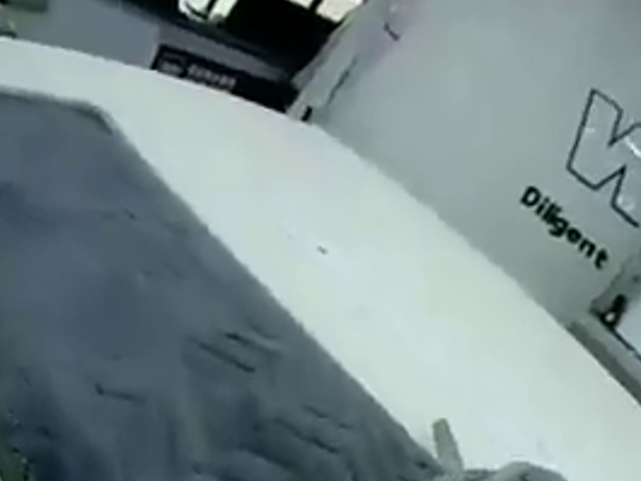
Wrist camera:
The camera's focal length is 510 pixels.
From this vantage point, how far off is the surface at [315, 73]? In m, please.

~2.54m

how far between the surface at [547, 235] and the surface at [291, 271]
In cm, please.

~238cm

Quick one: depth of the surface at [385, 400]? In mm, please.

~265mm

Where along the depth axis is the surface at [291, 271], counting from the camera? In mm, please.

~344mm

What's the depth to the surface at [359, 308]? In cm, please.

~35cm

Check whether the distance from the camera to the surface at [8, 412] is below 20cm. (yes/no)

yes

